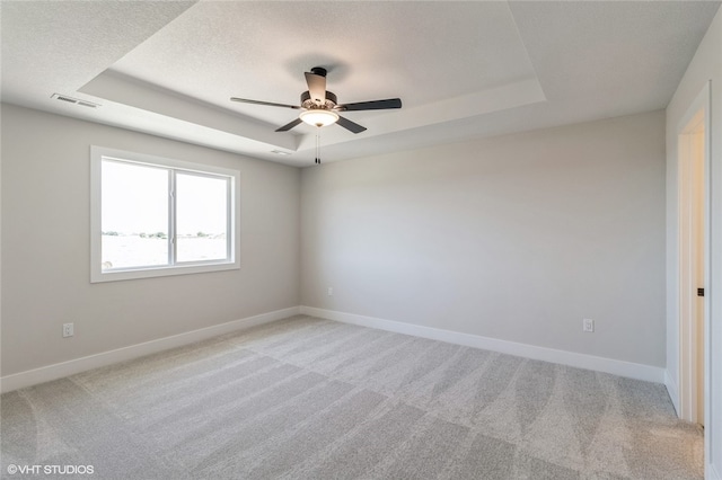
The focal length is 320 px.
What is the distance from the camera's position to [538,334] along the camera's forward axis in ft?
11.5

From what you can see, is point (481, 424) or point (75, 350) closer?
point (481, 424)

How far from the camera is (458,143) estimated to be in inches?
158

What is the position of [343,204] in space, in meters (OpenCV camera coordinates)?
(-0.28, -0.56, 5.07)

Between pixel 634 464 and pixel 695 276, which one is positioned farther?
pixel 695 276

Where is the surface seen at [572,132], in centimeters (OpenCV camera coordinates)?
(219, -111, 331)

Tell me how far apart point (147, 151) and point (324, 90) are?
100 inches

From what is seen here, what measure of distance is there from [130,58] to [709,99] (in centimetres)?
382

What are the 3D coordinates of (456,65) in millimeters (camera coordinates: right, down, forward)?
(773, -1414, 2602)

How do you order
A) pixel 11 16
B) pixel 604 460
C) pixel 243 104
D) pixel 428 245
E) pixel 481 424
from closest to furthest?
pixel 11 16, pixel 604 460, pixel 481 424, pixel 243 104, pixel 428 245

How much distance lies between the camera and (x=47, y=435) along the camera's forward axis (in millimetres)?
2160

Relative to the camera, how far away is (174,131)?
3582 millimetres

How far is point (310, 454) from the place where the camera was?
198cm

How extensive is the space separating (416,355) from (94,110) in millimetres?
4054

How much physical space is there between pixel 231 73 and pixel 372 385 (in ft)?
9.77

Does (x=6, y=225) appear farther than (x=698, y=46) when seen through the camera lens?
Yes

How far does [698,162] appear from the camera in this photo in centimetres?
232

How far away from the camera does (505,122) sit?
327 centimetres

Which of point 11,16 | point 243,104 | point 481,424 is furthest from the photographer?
point 243,104

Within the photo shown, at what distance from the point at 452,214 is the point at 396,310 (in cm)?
155

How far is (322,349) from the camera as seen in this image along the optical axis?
378 centimetres

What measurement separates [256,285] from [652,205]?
4824 millimetres

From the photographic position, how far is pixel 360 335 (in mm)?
4344
